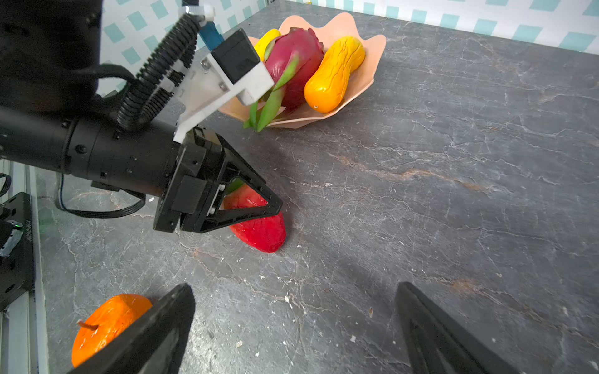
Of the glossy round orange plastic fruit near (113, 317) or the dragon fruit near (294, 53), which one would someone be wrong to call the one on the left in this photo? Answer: the dragon fruit
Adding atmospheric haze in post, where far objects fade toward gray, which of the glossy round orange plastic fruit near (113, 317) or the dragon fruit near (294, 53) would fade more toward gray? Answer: the dragon fruit
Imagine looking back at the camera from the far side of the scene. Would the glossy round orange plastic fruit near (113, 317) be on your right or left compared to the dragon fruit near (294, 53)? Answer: right
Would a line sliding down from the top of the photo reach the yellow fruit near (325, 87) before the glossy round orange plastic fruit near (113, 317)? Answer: yes
